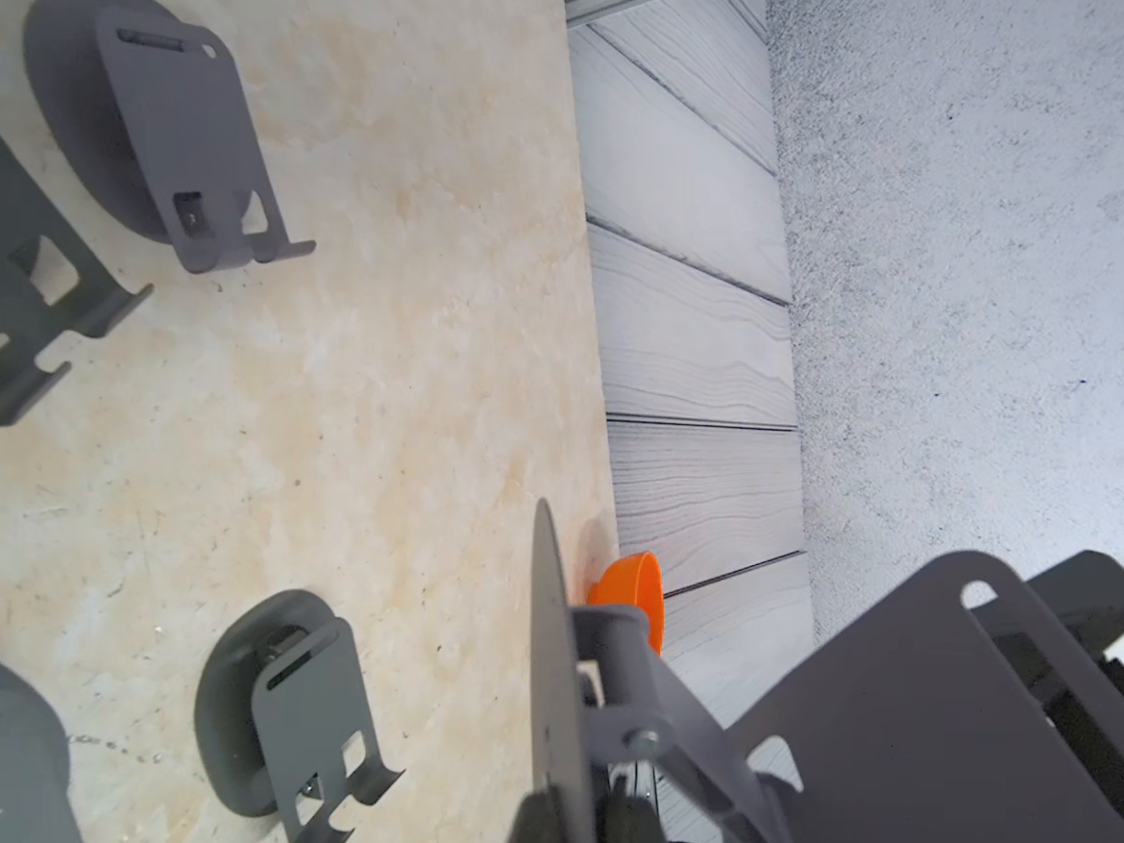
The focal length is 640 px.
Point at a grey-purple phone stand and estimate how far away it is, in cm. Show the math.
Location: (137, 89)
Edge pixels: (73, 167), (243, 94)
Size in the image = sqrt((243 - 73)**2 + (167 - 94)**2) = 185 px
True size ~ 6.8 cm
Depth = focal length * true size / size in the image = 640 * 6.8 / 185 = 23.5 cm
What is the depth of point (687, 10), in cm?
68.6
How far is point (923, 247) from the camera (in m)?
0.654
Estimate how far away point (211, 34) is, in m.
0.246
